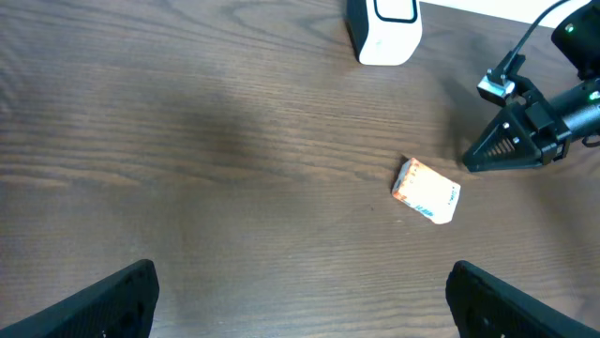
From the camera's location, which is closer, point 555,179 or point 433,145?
point 433,145

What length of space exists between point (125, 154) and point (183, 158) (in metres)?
0.06

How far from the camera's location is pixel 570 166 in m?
0.51

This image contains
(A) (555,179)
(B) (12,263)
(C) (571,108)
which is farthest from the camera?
(A) (555,179)

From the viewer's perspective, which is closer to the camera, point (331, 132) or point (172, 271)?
point (172, 271)

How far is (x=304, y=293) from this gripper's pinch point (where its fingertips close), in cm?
23.4

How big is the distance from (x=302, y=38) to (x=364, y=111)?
0.462 ft

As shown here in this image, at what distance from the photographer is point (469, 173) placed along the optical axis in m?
0.44

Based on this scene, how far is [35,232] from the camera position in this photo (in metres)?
0.26

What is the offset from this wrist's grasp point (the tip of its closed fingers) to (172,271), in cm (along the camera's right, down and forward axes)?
(-12.0, 6.1, 18.8)

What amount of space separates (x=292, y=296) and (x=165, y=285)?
12.1 cm

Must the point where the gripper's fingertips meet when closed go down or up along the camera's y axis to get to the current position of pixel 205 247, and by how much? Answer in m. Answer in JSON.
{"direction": "down", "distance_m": 0.043}

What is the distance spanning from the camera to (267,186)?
0.34m

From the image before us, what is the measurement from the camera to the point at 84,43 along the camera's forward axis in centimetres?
34.2

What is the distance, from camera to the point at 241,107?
369mm

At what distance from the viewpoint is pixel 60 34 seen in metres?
0.34

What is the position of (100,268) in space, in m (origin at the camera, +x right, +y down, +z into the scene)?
(-0.179, 0.087, 0.267)

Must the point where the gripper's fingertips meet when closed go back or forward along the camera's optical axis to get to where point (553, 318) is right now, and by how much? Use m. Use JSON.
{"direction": "back", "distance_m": 0.035}

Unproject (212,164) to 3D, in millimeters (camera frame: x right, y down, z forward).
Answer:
(-98, -6, 332)

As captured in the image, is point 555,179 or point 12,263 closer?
point 12,263

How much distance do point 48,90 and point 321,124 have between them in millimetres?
299

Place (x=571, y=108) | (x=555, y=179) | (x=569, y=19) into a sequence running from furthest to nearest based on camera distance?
(x=555, y=179) → (x=569, y=19) → (x=571, y=108)

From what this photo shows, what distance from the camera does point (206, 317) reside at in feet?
0.91

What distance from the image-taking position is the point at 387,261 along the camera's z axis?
350 millimetres

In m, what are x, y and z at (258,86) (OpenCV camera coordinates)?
(-0.056, -0.105, 0.388)

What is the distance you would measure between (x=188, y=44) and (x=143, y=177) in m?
0.18

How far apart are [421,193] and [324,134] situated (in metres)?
0.14
